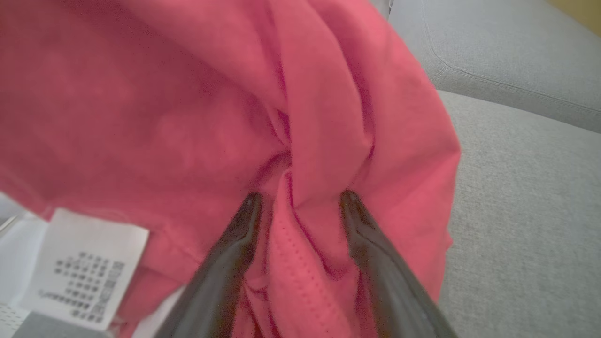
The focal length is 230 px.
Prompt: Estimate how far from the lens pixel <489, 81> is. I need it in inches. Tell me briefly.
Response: The camera sees pixel <489, 81> at a depth of 14.5 in.

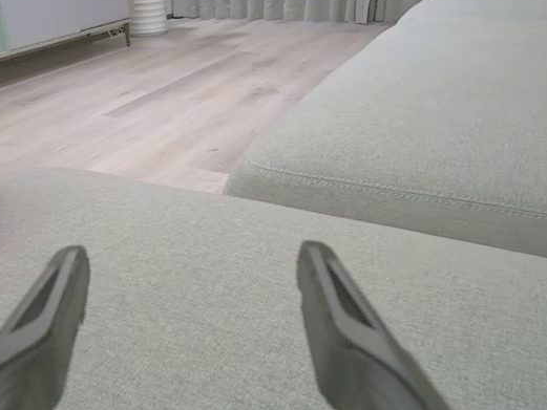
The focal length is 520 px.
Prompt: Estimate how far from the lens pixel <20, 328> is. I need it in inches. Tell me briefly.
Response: The camera sees pixel <20, 328> at a depth of 3.2 in.

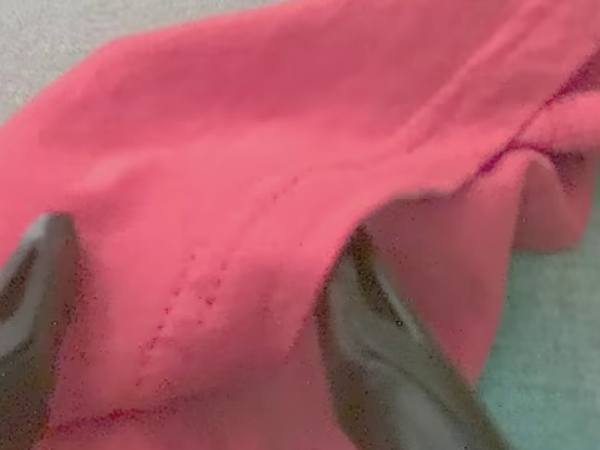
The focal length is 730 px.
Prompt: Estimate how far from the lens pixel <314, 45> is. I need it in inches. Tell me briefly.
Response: The camera sees pixel <314, 45> at a depth of 5.5 in.

